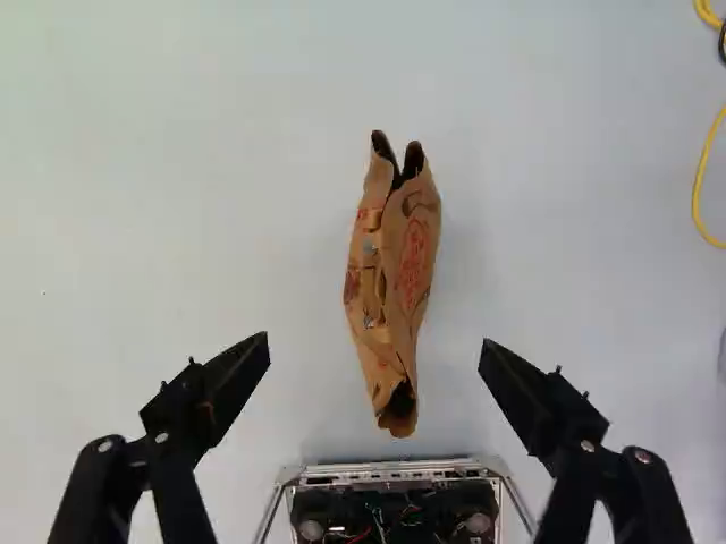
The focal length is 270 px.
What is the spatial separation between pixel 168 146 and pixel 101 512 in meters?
0.751

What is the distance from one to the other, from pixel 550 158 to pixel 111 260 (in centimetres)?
106.6

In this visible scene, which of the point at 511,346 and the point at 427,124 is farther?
the point at 511,346

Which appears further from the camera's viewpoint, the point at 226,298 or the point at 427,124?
the point at 226,298

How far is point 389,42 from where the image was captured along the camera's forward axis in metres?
0.565

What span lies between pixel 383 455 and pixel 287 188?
2.359ft

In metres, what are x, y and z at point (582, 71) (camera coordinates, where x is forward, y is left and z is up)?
(0.573, -0.460, 0.464)

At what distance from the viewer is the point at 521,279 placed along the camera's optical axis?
649 mm

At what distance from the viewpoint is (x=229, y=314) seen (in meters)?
0.669

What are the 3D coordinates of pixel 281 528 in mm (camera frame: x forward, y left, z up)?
(748, 255, -693)

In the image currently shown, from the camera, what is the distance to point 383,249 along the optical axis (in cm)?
30.5

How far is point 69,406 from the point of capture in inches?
28.04

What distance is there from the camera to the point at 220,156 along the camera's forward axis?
60.6 cm

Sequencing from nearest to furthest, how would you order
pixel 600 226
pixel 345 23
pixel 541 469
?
pixel 345 23, pixel 600 226, pixel 541 469

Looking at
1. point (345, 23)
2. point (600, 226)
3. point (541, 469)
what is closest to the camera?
point (345, 23)

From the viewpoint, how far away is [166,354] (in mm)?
689

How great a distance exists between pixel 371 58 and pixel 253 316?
0.643 m

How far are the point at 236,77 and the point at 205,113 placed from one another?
0.104 metres

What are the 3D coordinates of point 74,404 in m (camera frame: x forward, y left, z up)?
(0.711, 0.819, -0.332)

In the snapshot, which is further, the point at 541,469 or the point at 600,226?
the point at 541,469

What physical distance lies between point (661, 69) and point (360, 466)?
3.825 feet

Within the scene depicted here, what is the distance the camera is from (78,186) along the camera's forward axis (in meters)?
0.618

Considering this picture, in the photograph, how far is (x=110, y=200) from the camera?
624 millimetres
